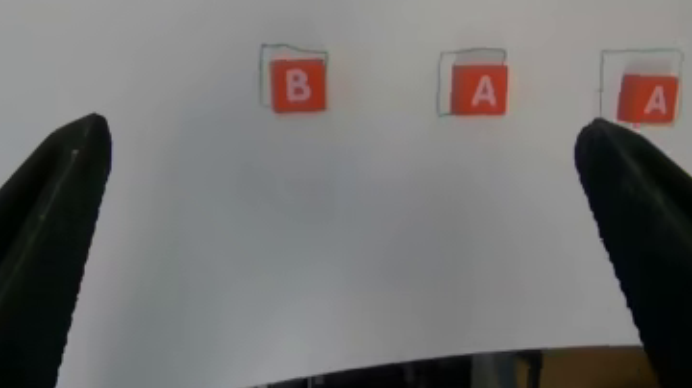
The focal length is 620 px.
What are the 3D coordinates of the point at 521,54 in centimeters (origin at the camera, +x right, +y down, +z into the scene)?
(10.8, -8.7, 39.3)

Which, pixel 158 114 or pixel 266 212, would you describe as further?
pixel 266 212

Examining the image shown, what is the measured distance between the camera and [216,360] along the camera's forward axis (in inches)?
15.74

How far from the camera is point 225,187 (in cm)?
37.2

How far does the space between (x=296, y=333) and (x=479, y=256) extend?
13.1 centimetres

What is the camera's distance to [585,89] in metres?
0.408

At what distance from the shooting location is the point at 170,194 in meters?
0.366

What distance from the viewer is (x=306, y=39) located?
360 millimetres

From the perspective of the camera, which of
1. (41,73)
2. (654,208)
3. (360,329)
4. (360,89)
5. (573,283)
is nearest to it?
(654,208)

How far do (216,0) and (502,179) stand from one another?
0.213 metres

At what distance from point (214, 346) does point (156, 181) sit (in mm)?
114

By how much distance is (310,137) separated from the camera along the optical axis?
1.234 feet

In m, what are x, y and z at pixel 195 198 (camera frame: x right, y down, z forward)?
(-0.092, 0.003, 0.370)

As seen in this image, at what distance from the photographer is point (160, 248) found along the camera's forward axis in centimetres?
37.3

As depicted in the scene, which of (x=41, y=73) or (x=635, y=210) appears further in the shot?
(x=41, y=73)

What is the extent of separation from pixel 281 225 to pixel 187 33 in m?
0.129

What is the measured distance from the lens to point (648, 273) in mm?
104

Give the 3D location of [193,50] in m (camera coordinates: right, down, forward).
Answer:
(-0.088, -0.083, 0.348)

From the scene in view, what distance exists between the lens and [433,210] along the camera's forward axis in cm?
40.7

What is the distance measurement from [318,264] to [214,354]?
0.089 metres

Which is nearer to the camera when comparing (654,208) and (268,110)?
(654,208)

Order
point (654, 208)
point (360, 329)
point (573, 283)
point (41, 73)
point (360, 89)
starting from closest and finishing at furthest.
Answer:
point (654, 208)
point (41, 73)
point (360, 89)
point (360, 329)
point (573, 283)

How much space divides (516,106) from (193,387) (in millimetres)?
274
